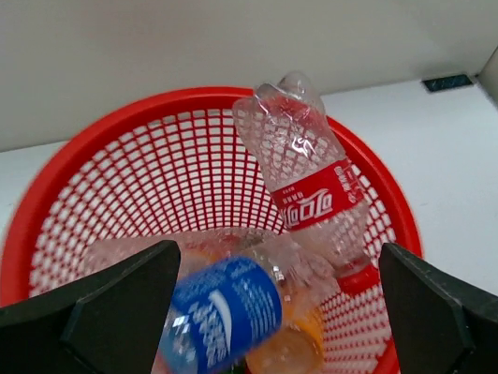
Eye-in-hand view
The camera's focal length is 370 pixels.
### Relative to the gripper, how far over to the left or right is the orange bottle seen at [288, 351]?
right 0.4 centimetres

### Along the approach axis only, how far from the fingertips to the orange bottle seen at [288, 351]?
1.9 centimetres

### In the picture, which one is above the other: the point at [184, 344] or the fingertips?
the fingertips

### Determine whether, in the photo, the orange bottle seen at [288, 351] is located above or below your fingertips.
below

